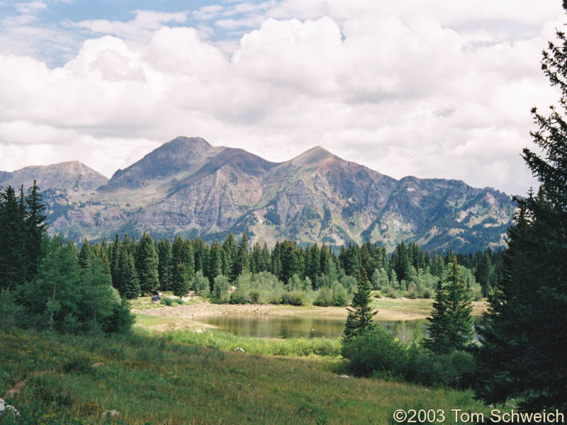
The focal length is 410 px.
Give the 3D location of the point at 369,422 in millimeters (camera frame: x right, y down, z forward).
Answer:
(3470, 8468, 16609)

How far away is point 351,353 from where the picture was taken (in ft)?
111

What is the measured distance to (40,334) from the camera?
2700 cm

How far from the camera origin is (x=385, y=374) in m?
30.7

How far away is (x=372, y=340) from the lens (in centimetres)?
3331

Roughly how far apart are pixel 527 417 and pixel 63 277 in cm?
3345

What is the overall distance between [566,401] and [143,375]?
52.5 feet

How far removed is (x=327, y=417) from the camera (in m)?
16.0

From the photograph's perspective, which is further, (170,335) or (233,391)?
(170,335)

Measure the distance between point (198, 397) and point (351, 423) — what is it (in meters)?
6.13

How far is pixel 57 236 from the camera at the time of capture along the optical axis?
5200 centimetres

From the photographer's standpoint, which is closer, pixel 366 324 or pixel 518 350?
pixel 518 350

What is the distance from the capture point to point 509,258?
3472cm

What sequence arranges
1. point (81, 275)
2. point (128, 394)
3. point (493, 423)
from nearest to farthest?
point (493, 423) → point (128, 394) → point (81, 275)

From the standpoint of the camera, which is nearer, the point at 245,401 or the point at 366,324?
the point at 245,401

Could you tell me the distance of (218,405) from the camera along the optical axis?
1562 cm

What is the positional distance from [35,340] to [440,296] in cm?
3707

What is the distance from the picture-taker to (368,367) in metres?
32.7

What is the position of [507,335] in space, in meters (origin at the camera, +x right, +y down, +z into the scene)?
(6.76, 3.72, 12.46)

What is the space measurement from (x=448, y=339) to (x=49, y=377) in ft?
124

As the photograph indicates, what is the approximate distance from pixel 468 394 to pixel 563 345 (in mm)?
17323

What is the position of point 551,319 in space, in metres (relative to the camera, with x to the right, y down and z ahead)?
(6.66, 2.66, 10.27)

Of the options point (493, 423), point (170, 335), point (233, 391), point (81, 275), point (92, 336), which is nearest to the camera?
point (493, 423)
